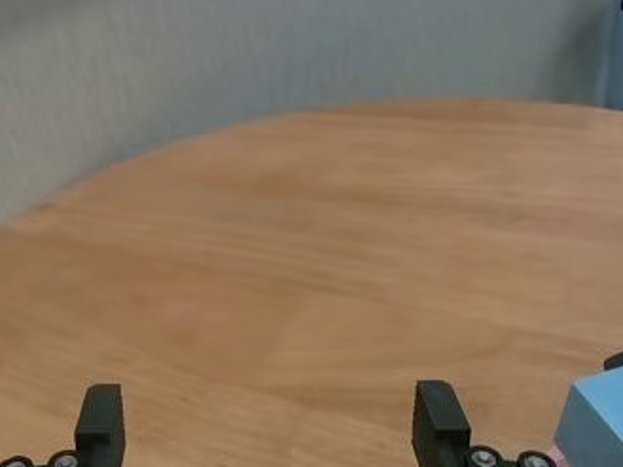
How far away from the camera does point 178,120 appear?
2.001ft

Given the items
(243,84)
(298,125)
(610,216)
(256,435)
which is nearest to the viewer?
(256,435)

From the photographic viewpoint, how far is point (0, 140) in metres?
0.485

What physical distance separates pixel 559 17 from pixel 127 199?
35.03 inches

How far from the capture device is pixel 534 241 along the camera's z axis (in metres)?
0.414

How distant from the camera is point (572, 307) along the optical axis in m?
0.369

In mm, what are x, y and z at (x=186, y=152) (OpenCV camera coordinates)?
(-95, -61, 552)

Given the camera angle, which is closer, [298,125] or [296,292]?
[296,292]

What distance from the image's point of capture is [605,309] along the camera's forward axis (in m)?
0.366

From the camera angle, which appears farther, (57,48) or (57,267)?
(57,48)

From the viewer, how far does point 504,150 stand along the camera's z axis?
1.618ft

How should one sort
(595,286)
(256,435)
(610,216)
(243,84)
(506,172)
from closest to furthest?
(256,435) < (595,286) < (610,216) < (506,172) < (243,84)

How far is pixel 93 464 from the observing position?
0.485 ft

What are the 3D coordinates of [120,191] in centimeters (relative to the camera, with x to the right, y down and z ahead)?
(-13.6, -3.0, 51.7)

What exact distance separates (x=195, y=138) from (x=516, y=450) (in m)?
0.349

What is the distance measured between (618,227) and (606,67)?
3.569 ft

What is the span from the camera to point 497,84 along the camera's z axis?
3.490 feet

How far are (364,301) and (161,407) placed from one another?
116mm

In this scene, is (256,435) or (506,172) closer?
(256,435)

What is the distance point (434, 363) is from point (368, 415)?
0.042 m

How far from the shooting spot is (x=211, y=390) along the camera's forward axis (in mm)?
350

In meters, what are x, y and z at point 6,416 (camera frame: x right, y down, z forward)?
(-0.148, 0.090, 0.350)

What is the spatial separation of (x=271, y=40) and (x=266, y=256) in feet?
1.002
